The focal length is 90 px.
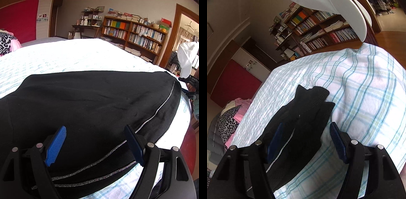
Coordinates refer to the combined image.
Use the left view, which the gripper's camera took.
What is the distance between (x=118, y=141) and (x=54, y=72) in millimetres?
268

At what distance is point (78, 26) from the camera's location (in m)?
2.332

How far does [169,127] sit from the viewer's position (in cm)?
15.5

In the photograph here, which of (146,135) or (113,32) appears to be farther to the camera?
(113,32)

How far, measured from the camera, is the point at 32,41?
5.022 ft

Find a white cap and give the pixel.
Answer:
(186, 57)

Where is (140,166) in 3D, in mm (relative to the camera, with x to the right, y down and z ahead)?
(63, 99, 105)

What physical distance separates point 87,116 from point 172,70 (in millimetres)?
3978

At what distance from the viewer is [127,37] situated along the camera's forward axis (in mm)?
1745

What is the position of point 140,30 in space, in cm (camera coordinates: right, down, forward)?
(89.8, -148.6, 146.7)

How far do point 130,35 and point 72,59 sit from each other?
80.09 inches

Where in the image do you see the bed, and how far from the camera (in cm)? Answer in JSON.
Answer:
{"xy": [66, 58], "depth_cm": 36.4}

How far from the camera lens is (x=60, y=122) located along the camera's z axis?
0.136 meters

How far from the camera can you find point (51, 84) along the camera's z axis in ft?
0.646

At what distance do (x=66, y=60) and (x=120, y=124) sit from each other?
1.064 feet

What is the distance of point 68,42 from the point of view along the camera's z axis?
1.782 ft

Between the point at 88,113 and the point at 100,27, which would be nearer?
the point at 88,113

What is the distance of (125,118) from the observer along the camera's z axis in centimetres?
16.5

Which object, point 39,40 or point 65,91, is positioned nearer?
point 65,91
